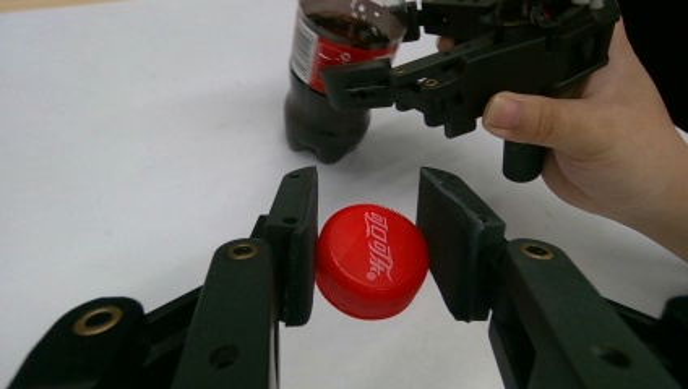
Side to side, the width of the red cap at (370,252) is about 2.9 cm.
